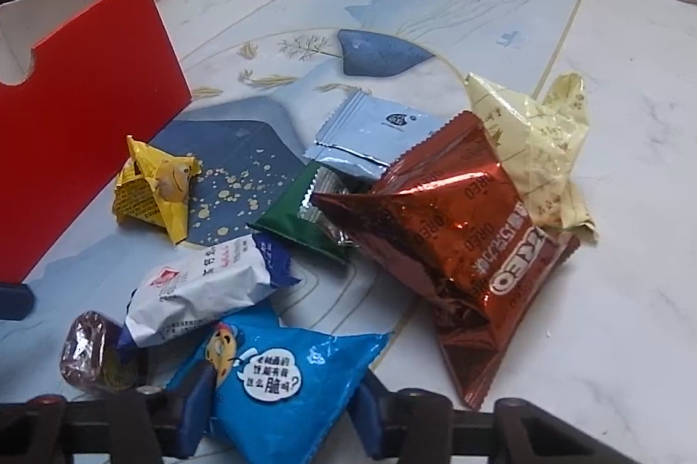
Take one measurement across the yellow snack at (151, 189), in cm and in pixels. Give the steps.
True size ≈ 4.0 cm
Edges: (116, 180), (188, 200)
Size in pixels = √((188 - 116)² + (200 - 180)²) = 75 px
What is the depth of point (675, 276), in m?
0.16
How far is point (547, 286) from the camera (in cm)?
17.8
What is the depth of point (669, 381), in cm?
13.7
